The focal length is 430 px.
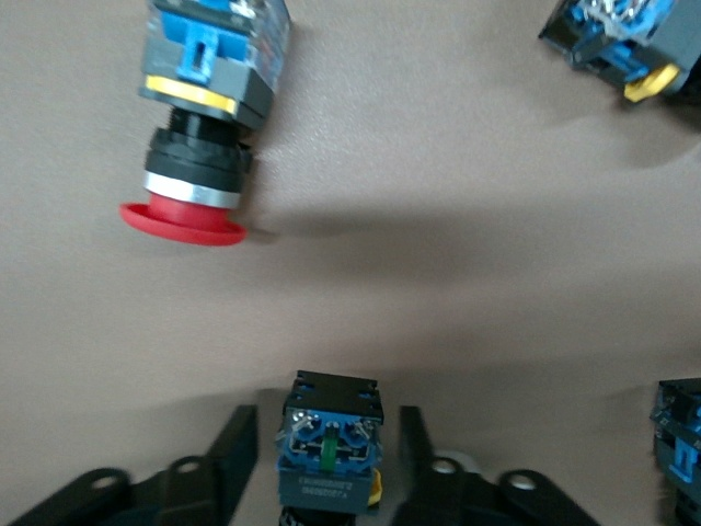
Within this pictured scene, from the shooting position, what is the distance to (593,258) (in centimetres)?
16.0

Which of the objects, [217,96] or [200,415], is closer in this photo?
[217,96]

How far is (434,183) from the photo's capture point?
0.504 ft

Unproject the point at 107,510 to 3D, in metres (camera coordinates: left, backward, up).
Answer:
(0.058, -0.100, -0.058)

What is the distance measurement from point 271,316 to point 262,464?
0.064 m

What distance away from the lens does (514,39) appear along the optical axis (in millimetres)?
145

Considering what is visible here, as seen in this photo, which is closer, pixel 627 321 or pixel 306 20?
pixel 306 20

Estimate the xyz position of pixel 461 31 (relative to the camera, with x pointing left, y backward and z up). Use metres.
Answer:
(-0.037, -0.144, 0.081)

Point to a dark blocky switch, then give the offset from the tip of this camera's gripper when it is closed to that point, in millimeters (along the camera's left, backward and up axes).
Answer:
(330, 443), offset (-2, 21, 3)

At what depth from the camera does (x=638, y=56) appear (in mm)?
125

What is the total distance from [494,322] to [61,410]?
175mm

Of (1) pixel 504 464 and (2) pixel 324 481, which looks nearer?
(2) pixel 324 481

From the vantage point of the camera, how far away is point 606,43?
0.125m

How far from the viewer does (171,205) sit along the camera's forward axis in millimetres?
125

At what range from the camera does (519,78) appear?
0.483 feet

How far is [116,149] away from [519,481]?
0.165 meters

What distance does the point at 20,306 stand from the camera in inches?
6.32

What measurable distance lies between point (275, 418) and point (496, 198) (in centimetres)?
12.1
